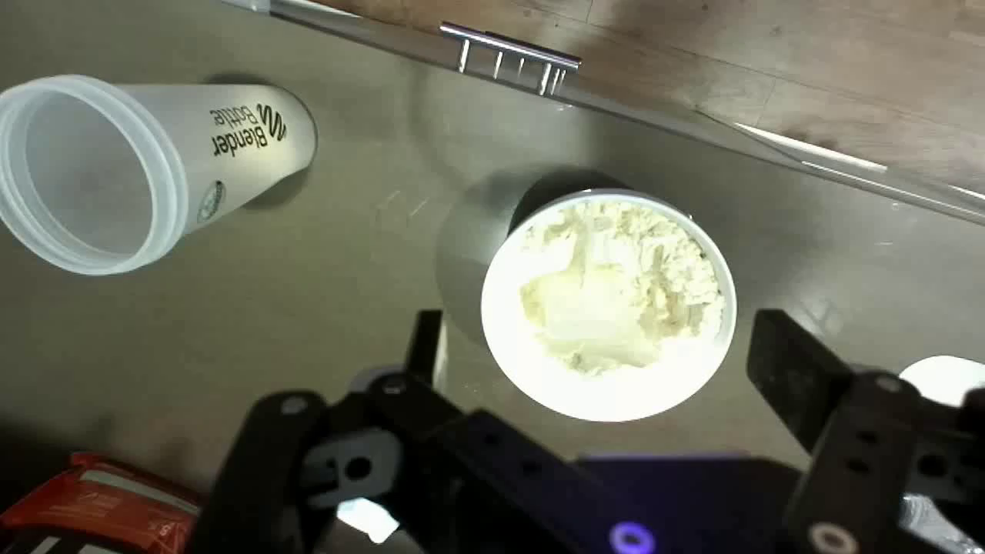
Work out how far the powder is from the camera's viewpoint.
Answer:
14.5 inches.
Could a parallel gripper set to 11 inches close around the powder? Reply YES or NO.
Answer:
YES.
